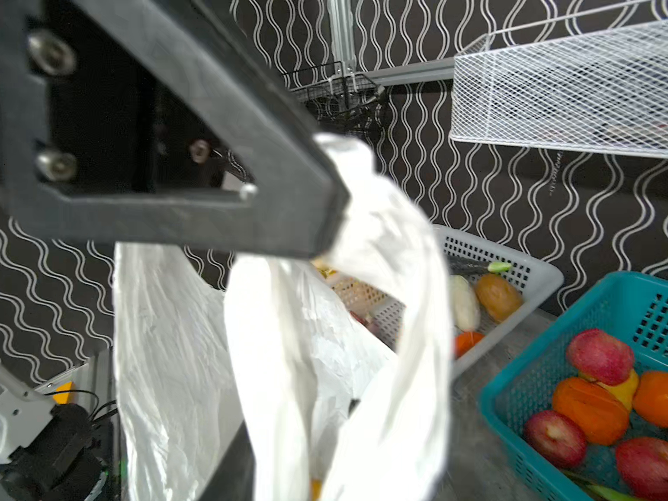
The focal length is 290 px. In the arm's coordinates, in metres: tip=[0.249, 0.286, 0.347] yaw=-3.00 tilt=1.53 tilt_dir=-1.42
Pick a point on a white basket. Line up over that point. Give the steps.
White basket: at (635, 89)
Spot straight below the gripper: (304, 417)
Error right in the image ≈ 0.319 m
Error up in the image ≈ 0.246 m
Image right, in the arm's axes = (cos(yaw), sin(yaw)) = (cos(-3.00), sin(-3.00)) = (-0.990, -0.141)
Image up, in the arm's axes = (-sin(yaw), cos(yaw)) = (0.141, -0.990)
Move = error right × image right + error up × image up = 0.319 × (-0.990, -0.141) + 0.246 × (0.141, -0.990) = (-0.281, -0.289) m
New position = tip + move = (0.249, 0.286) + (-0.281, -0.289) = (-0.032, -0.003) m
Length of the move = √((-0.281)² + (-0.289)²) = 0.403 m
Lined up already (within 0.02 m)? 0.403 ≥ 0.02, so no
